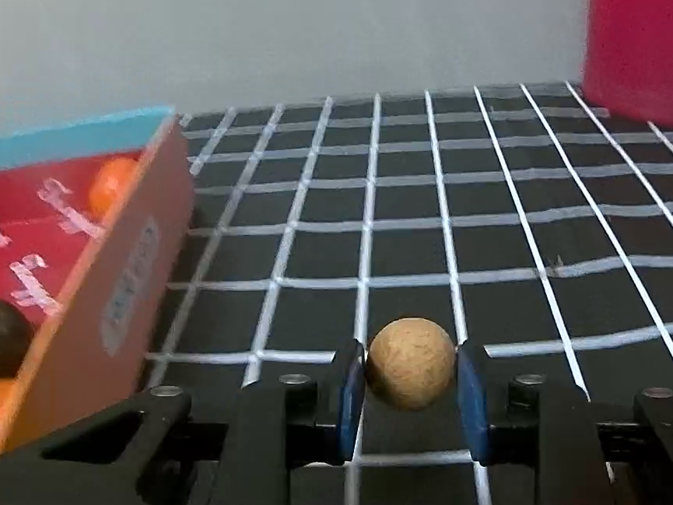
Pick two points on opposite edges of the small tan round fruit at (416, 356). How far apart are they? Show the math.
True size ≈ 2.2 cm
Opposite edges: (379, 397), (441, 329)
Size in pixels = √((441 - 379)² + (397 - 329)²) = 92 px
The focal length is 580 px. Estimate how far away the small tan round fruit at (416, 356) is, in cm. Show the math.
Depth = focal length × true size / size in pixels = 580 × 2.2 / 92 = 13.9 cm
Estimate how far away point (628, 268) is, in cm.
24.4
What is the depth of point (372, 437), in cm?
17.5
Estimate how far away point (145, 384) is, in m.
0.20
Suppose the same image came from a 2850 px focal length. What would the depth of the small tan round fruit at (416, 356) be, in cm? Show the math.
Depth = focal length × true size / size in pixels = 2850 × 2.2 / 92 = 68.2 cm
